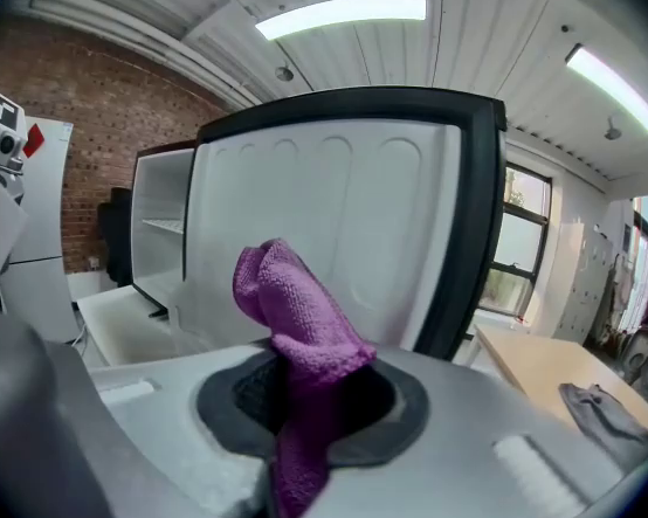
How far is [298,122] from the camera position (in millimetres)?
160

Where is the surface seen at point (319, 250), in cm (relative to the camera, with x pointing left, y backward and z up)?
(0.4, -16.3, 0.8)

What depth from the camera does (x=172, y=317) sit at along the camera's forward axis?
0.234 m

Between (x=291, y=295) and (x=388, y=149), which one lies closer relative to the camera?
(x=291, y=295)

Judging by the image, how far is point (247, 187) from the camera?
197 mm

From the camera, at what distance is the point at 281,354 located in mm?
81

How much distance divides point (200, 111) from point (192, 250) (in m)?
2.383

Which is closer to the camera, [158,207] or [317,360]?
[317,360]

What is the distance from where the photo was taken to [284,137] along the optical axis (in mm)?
171

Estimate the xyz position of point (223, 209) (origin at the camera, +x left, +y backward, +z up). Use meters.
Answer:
(0.139, -0.218, 0.068)

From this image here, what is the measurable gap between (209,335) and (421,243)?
324mm

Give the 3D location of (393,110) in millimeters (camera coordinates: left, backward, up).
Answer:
(-61, -117, 124)

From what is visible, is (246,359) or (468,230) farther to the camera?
(468,230)

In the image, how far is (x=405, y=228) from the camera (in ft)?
0.424

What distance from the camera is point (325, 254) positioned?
16.1 cm

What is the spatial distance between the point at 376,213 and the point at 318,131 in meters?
0.103

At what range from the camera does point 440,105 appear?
0.092 meters

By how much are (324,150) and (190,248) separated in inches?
10.14

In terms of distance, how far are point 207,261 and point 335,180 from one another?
0.731 feet

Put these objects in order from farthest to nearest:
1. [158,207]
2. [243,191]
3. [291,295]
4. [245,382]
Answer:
[158,207] → [243,191] → [291,295] → [245,382]

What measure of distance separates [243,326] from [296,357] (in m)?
0.173

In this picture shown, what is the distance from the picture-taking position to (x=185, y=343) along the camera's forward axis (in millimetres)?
238

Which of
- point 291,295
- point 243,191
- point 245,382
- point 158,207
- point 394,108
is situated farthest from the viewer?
point 158,207
